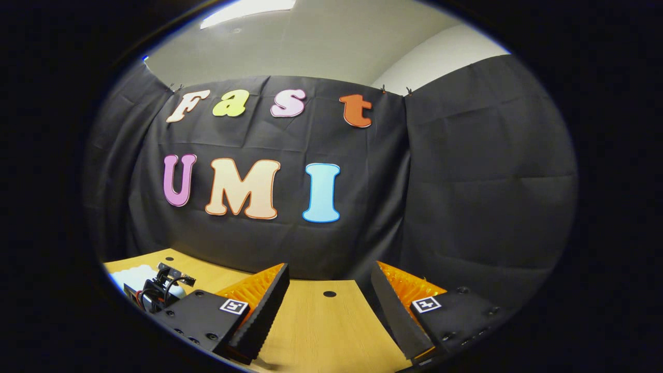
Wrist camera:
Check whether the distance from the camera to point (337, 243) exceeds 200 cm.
no
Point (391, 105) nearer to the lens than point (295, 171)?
no
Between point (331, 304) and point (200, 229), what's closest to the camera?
point (331, 304)
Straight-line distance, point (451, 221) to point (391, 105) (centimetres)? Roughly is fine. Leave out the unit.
89
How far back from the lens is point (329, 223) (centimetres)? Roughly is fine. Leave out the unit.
76
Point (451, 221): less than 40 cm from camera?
no
